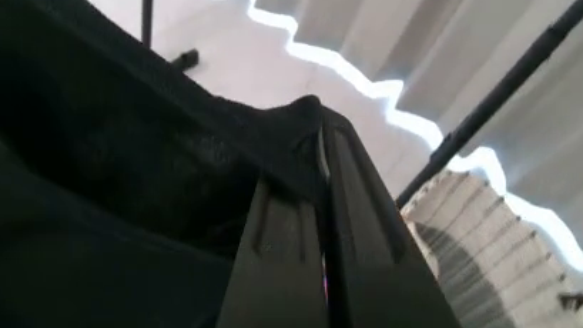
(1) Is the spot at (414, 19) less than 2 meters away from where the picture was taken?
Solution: yep
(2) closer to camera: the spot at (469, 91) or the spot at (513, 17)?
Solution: spot at (513, 17)
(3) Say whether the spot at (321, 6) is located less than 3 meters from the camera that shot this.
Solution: yep
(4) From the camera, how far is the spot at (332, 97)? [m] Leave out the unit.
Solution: 1.41
